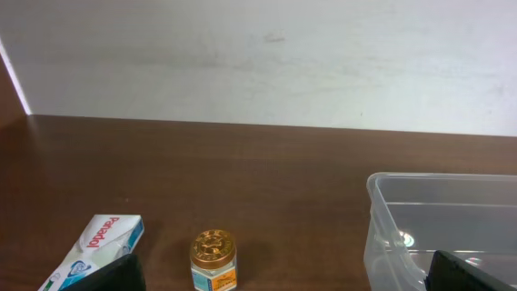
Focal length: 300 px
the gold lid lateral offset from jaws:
left: 6.7 centimetres
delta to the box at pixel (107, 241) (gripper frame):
left: 17.6 centimetres; down: 11.9 centimetres; forward: 15.0 centimetres
